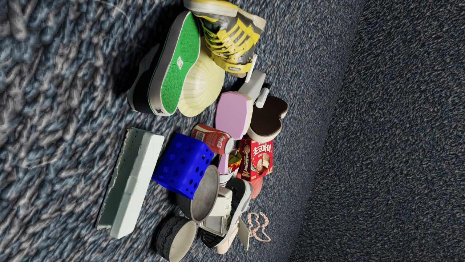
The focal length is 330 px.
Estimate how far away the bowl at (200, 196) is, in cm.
82.8
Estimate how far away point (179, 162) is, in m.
0.690
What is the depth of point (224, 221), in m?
0.875
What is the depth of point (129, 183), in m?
0.582
